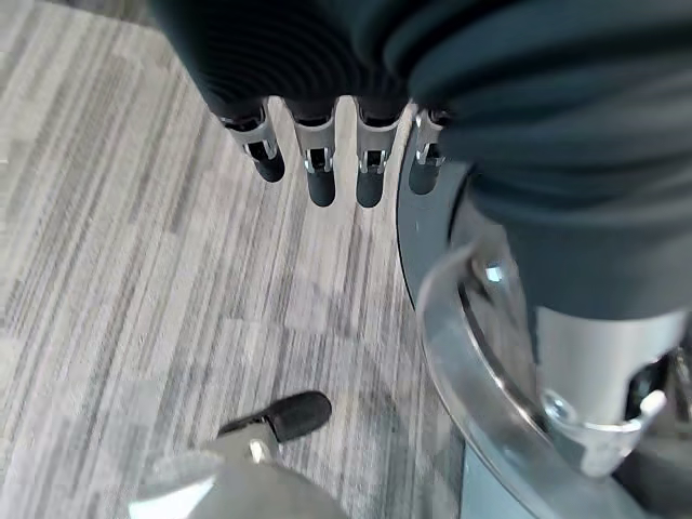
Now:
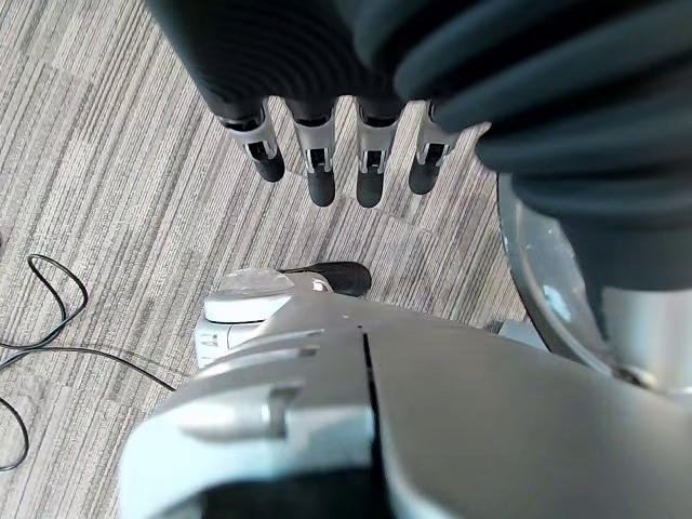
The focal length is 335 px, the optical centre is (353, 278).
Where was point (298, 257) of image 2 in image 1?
[253, 401]
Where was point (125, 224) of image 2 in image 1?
[62, 413]
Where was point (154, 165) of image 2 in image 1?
[89, 345]
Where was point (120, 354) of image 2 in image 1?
out of view
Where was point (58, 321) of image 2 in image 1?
out of view
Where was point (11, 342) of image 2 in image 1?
out of view
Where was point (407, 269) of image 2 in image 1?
[363, 383]
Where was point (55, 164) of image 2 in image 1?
out of view
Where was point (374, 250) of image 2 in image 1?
[327, 373]
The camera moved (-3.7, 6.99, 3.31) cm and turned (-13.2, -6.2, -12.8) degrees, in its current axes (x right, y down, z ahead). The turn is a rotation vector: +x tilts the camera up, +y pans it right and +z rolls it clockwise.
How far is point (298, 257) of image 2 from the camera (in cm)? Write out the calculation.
In image 1: (253, 401)
Lens distortion: small
Corrected for the turn = (253, 401) rotated by (13.2, 6.2, 12.8) degrees = (280, 298)
Disparity in y = 298 - 257 = 41 px
Pixels from centre = 298 - 278 = 20 px
Depth = (focal length * move down - pixels from centre * move ahead) / disparity = (335 * 6.99 - 20 * 3.31) / 41 = (2341.65 - 66.2) / 41 = 2275.45 / 41 = 55.5 cm
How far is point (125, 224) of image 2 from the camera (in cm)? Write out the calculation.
In image 1: (62, 413)
Lens distortion: small
Corrected for the turn = (62, 413) rotated by (13.2, 6.2, 12.8) degrees = (118, 268)
Disparity in y = 268 - 224 = 44 px
Pixels from centre = 268 - 278 = -10 px
Depth = (focal length * move down - pixels from centre * move ahead) / disparity = (335 * 6.99 - (-10) * 3.31) / 44 = (2341.65 - (-33.1)) / 44 = 2374.75 / 44 = 54.0 cm
